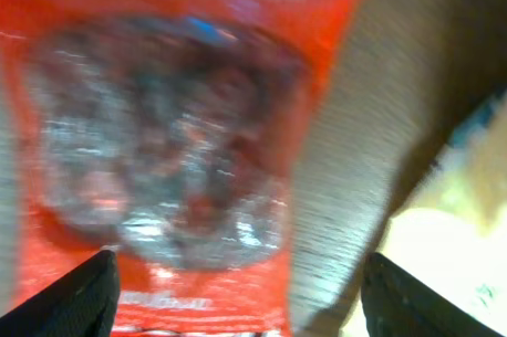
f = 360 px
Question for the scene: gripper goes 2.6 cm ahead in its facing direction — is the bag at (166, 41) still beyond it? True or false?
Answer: True
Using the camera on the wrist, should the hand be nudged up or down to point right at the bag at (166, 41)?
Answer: Up
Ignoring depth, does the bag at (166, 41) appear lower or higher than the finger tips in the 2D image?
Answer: Higher
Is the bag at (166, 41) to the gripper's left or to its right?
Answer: Left
